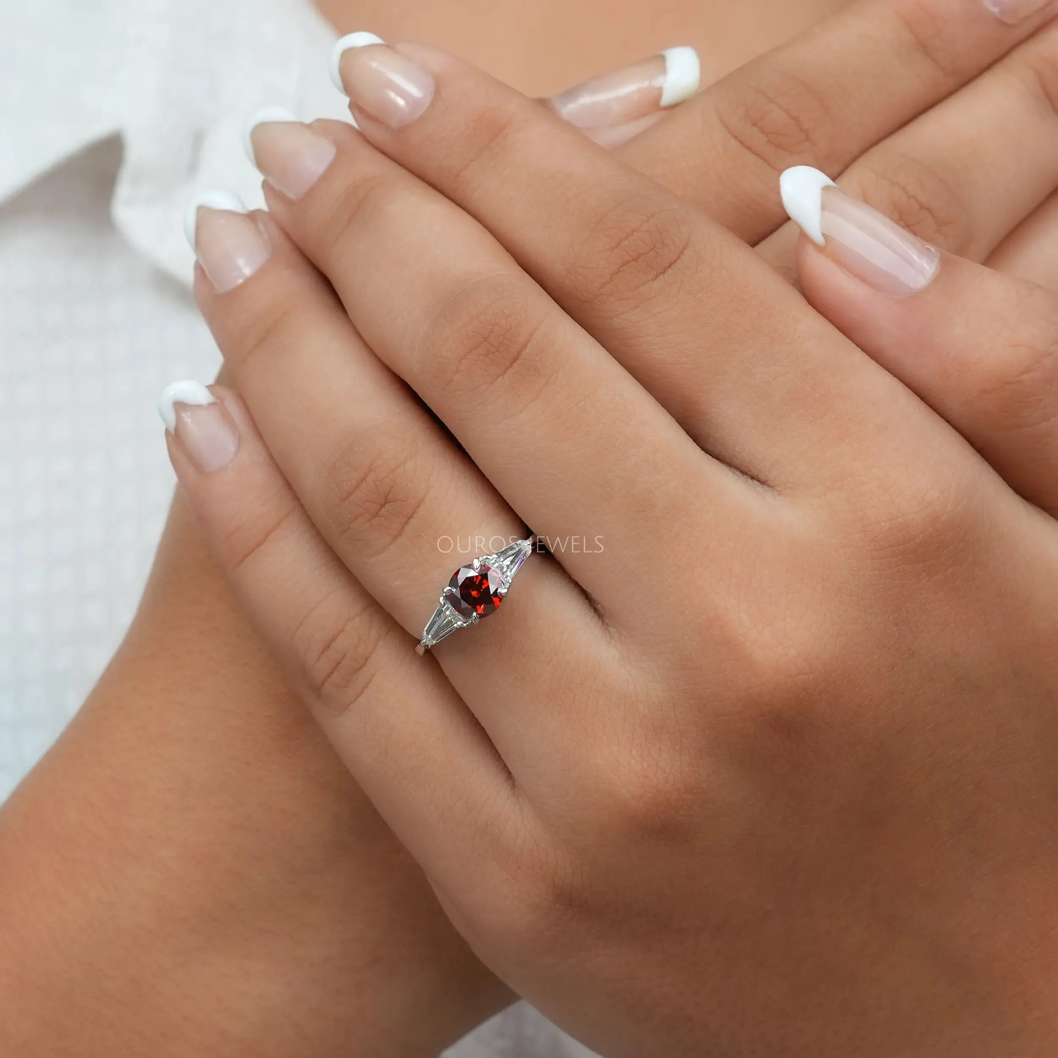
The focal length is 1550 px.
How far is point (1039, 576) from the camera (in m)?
0.160
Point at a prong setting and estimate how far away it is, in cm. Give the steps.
Location: (474, 593)
Edges: (416, 650), (533, 538)
Size in pixels = sqrt((533 - 416)**2 + (650 - 538)**2) = 162 px
Actual size ~ 1.7 cm
Depth = focal length * actual size / size in pixels = 1550 * 1.7 / 162 = 16.3 cm
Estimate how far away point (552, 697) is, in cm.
16.1
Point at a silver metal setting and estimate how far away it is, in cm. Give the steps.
Location: (450, 613)
Edges: (415, 651), (532, 536)
Size in pixels = sqrt((532 - 415)**2 + (651 - 536)**2) = 164 px
Actual size ~ 1.7 cm
Depth = focal length * actual size / size in pixels = 1550 * 1.7 / 164 = 16.1 cm
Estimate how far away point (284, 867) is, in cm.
19.6
